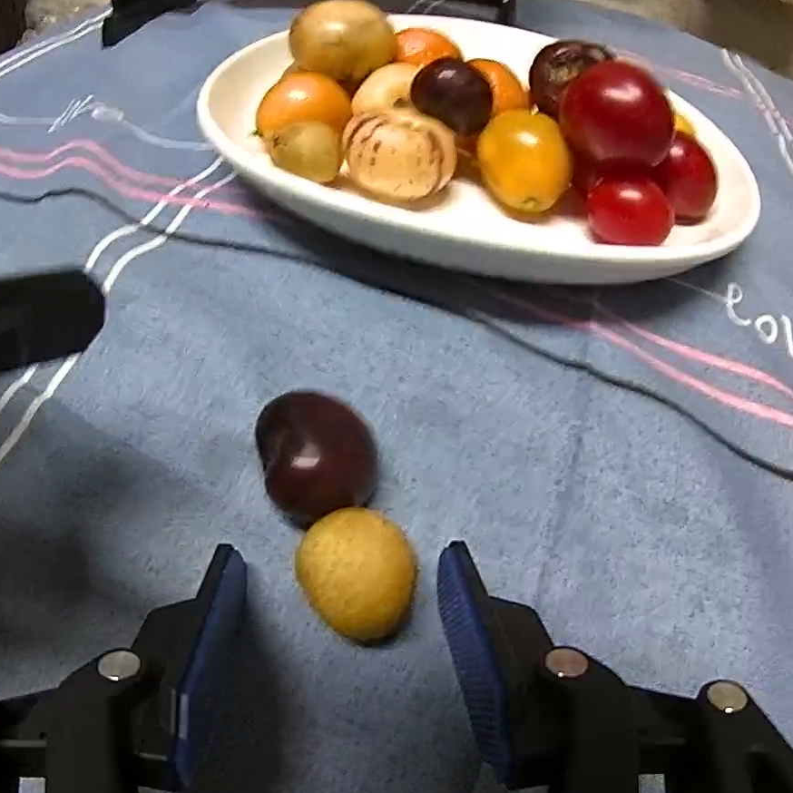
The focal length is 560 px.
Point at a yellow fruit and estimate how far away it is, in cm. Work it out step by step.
Position in the image: (352, 560)
Opposite edges: (325, 517), (393, 631)
Size in pixels = sqrt((393 - 325)^2 + (631 - 517)^2) = 133 px
Physical size: about 2.7 cm
Depth = focal length * physical size / size in pixels = 560 * 2.7 / 133 = 11.4 cm
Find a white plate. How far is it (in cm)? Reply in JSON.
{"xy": [464, 232], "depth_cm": 14.3}
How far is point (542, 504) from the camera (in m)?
0.14
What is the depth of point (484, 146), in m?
0.18
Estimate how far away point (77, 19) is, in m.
0.42
